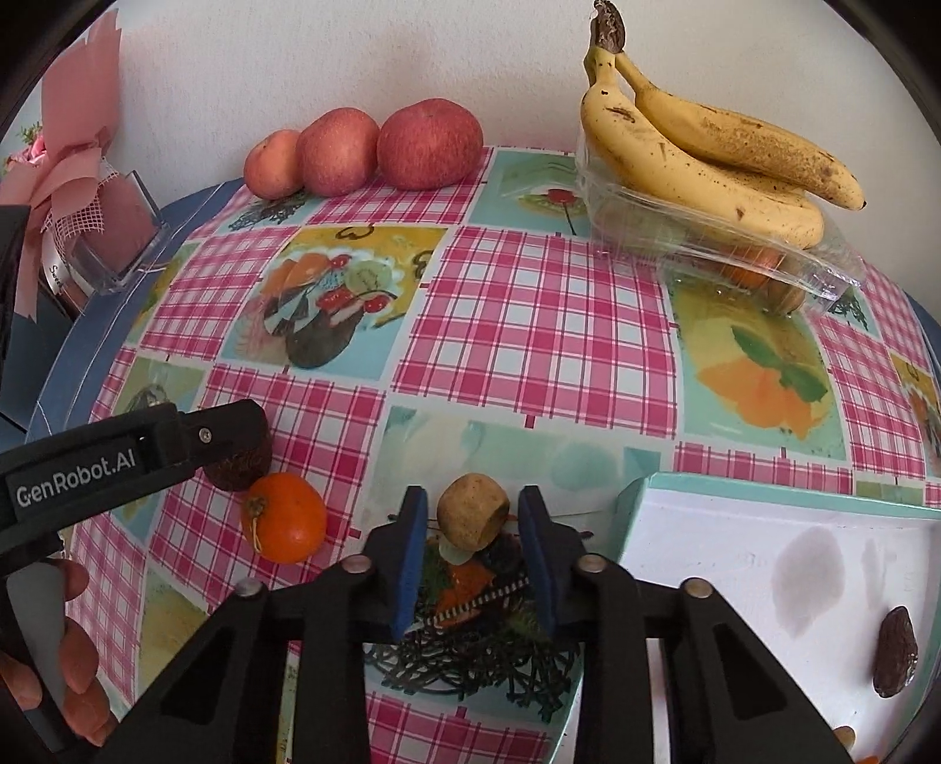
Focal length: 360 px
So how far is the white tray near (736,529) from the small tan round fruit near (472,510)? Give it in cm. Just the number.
10.7
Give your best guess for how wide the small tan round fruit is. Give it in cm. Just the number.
2.6
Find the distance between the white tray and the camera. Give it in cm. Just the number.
10.9
